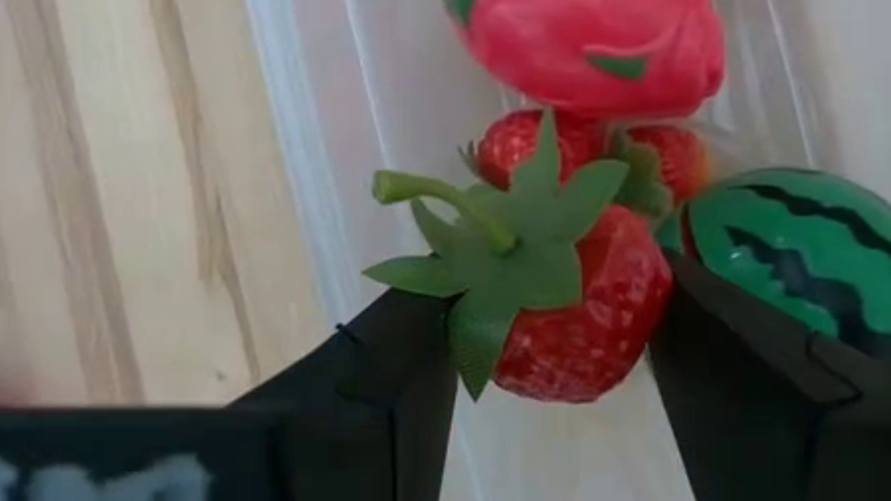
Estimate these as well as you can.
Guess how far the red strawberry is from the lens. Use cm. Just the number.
8.2
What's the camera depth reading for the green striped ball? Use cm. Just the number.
11.7
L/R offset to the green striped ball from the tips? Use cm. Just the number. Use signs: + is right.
4.9
